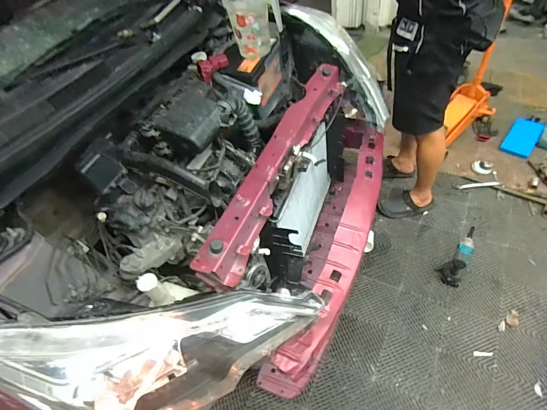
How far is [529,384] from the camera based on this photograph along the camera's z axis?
116.4 centimetres

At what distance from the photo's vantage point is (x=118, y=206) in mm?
980

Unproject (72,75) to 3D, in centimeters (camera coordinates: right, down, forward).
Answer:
(-55.4, -35.9, 99.7)

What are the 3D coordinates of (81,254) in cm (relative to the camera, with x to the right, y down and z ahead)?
(-53.1, 14.1, 98.1)

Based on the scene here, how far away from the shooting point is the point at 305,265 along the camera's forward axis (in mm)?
1380

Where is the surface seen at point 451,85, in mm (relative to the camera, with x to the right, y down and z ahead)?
(685, -458, 1257)

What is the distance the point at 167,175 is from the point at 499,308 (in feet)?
4.654

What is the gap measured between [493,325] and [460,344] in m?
0.169

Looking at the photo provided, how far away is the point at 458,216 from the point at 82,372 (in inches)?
68.45

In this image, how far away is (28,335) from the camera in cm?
64.3

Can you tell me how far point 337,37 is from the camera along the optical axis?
132.9 cm

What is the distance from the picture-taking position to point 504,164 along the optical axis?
1906mm

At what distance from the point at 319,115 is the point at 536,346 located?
125.5 cm

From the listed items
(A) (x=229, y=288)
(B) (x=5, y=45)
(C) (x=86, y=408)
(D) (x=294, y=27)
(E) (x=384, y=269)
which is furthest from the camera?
(E) (x=384, y=269)

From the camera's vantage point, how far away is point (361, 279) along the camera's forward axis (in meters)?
1.555

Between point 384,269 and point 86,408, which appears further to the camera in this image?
point 384,269

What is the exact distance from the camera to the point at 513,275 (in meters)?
1.447

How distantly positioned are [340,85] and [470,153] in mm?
1325

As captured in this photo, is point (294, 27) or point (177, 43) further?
point (294, 27)

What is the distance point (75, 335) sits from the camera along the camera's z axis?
64.9 cm

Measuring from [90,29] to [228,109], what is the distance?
45.8cm

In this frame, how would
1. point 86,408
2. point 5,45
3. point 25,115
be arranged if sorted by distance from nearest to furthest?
point 86,408
point 25,115
point 5,45

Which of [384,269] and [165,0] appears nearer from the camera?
[165,0]
